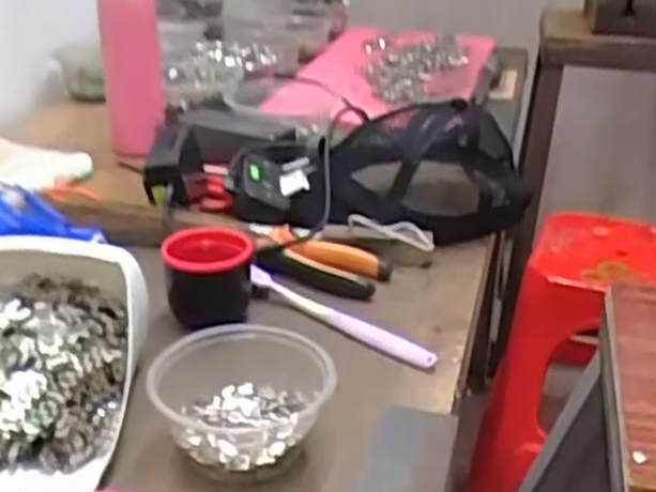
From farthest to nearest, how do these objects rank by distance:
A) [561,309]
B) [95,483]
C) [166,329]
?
[561,309] → [166,329] → [95,483]

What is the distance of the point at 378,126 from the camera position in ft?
2.703

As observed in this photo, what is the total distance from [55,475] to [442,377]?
0.261 meters

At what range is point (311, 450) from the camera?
51.1cm

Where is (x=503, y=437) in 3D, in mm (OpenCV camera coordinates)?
(290, 318, 1391)

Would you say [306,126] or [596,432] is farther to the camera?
[306,126]

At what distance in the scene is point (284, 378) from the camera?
544 millimetres

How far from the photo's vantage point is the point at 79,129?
45.01 inches

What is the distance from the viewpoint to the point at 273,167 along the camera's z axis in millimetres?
831

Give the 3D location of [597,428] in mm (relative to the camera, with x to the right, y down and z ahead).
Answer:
(267, 181, 828)

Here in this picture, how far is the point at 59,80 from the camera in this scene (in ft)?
3.801

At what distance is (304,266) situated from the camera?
707 millimetres

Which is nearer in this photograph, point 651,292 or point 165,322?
point 165,322

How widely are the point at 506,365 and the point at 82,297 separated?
3.082 ft

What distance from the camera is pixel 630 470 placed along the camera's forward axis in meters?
0.558

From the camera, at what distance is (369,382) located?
1.931 feet

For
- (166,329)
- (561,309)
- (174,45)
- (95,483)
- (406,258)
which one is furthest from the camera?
(561,309)

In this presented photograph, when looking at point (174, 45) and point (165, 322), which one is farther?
point (174, 45)

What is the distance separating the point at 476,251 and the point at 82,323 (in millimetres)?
372

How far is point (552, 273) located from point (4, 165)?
836 millimetres

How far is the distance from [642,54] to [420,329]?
3.831ft

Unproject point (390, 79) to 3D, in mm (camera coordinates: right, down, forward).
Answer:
(90, -240, 1220)

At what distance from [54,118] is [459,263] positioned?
0.676m
